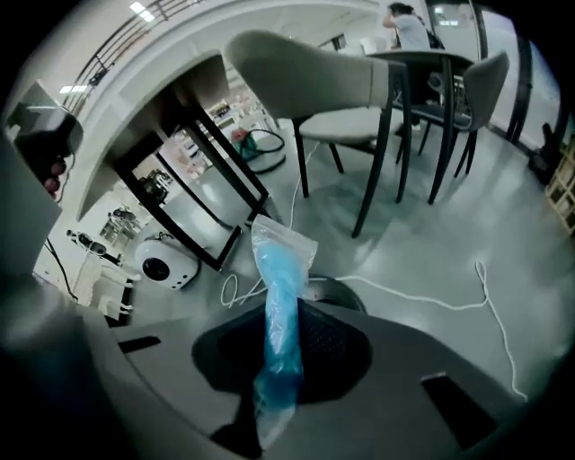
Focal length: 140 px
Tell me the distance from the viewpoint to the point at (185, 276). (Unit: mm) No need to be exact. 757 millimeters.
What's farther from the viewpoint: the point at (174, 313) or the point at (401, 251)? The point at (174, 313).
quick q: the point at (282, 165) farther from cam than the point at (340, 177)? True or false? True.
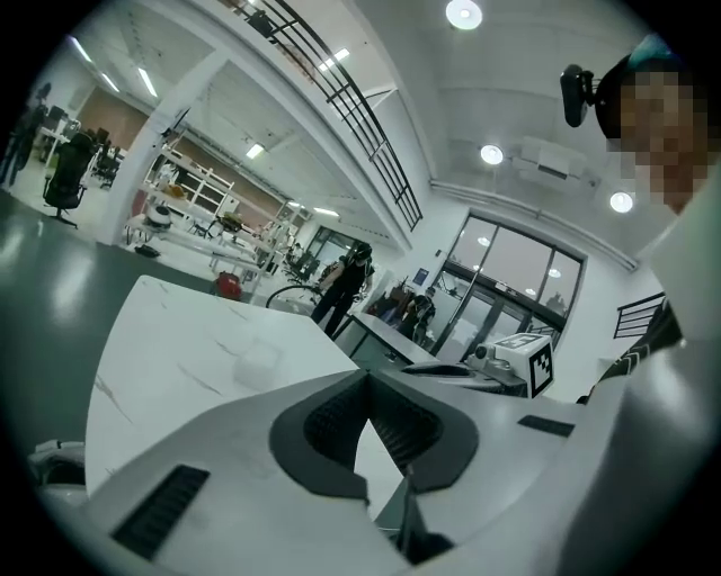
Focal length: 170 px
Tell me the distance from the viewpoint to the point at (514, 332). (Unit: mm) No need to be exact. 3155 millimeters.
What's farther from the viewpoint: the point at (339, 159) or the point at (389, 190)? The point at (389, 190).
quick q: the point at (312, 196) farther from cam than the point at (230, 298)? True or false? True.
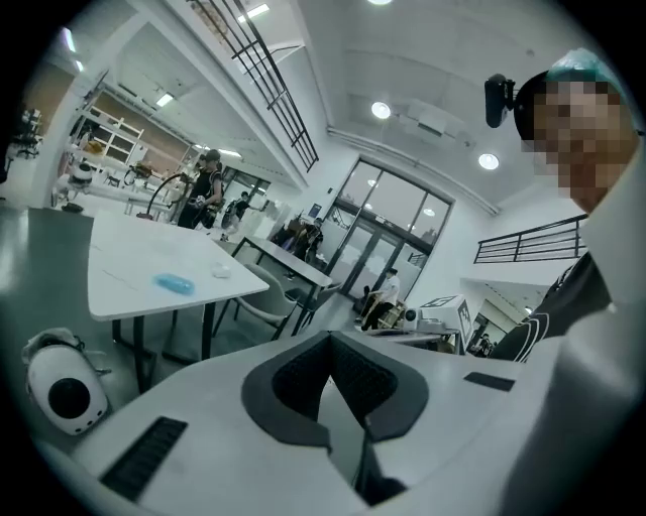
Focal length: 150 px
Tell me the distance from the viewpoint to the point at (427, 211). (Unit: mm) No need to be exact. 4302 millimeters.
What's farther from the viewpoint: the point at (397, 138) or the point at (296, 262)? The point at (397, 138).
quick q: the point at (299, 200) farther from cam than the point at (391, 312)? True or false? True.
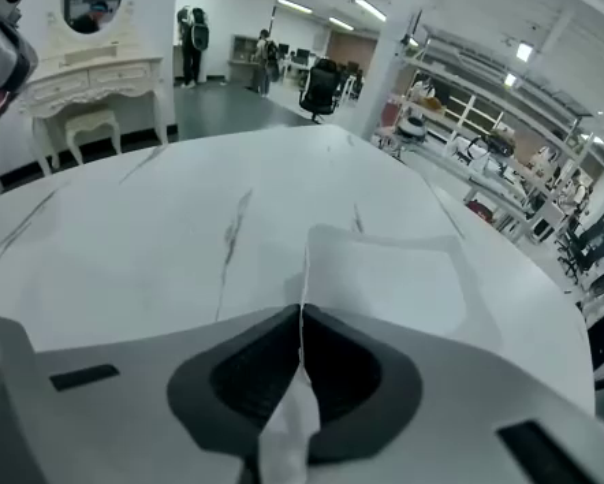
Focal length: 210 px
Tell me the distance from the viewpoint to the point at (148, 365). (Unit: mm) No need to be exact. 103 millimeters.
What's farther from the viewpoint: the point at (140, 97) or the point at (176, 183)? The point at (140, 97).
quick q: the point at (387, 179) farther from cam than the point at (129, 249)? True or false? True.
